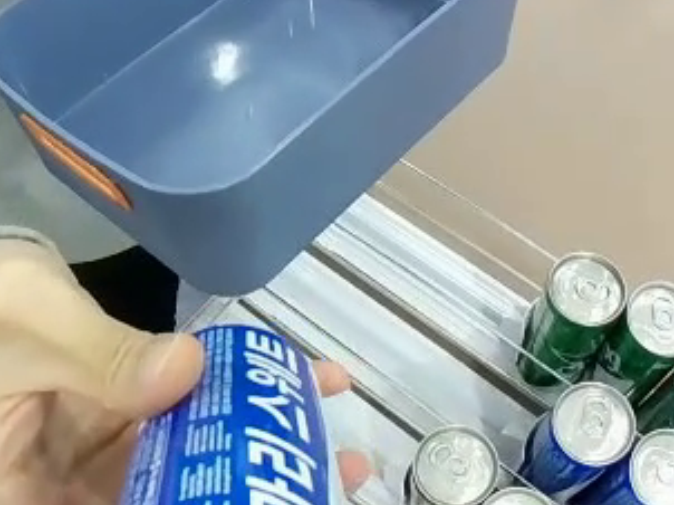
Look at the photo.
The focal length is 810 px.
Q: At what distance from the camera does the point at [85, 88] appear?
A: 46.3 centimeters
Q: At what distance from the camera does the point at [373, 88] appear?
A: 36.1 centimeters
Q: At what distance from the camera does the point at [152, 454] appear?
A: 15.6 centimeters
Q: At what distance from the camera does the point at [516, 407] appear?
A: 59.8 centimeters
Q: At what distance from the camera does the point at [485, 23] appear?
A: 41.6 centimeters
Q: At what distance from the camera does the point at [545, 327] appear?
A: 52.6 centimeters
